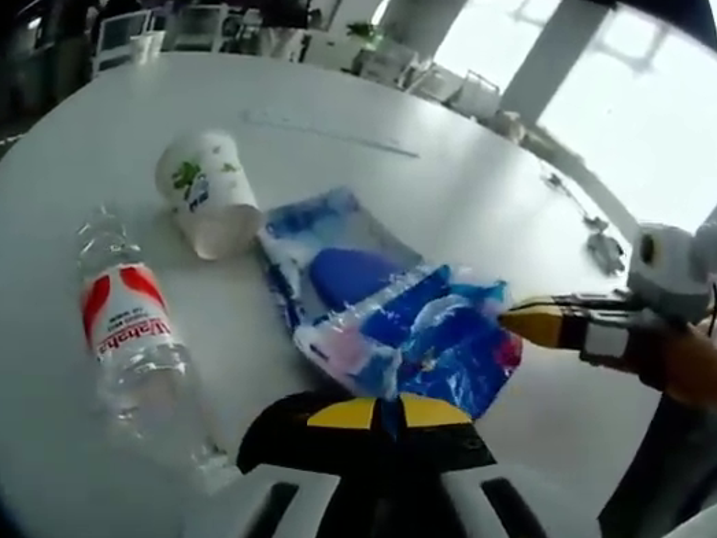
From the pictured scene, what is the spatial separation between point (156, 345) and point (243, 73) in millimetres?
678

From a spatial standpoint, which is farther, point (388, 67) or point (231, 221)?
point (388, 67)

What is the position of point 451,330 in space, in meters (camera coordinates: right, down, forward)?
(0.059, 0.039, 0.176)

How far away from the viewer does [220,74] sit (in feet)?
1.60

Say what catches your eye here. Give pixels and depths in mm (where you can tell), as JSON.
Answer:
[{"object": "white paper cup", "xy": [207, 188], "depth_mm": 165}, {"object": "white table", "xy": [365, 114], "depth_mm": 542}, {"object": "clear water bottle", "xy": [132, 339]}, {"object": "blue plastic bag", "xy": [384, 306], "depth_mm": 188}]

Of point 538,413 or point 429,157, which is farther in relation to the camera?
point 429,157

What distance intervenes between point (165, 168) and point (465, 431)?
0.23 m

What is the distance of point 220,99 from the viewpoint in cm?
38.9

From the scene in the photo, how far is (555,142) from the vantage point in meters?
1.92

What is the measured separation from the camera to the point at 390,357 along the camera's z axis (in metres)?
0.13

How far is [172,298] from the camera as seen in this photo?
0.16 m

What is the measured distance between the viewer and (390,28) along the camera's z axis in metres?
4.18

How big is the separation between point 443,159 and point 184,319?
50.8 centimetres

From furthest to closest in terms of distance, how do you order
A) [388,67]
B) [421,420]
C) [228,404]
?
[388,67] → [228,404] → [421,420]

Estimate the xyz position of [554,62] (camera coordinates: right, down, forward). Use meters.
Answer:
(1.829, -2.016, 1.776)

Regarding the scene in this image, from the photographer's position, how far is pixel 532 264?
372 mm

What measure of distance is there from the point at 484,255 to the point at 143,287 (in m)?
0.34

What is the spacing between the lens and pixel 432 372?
0.16 meters
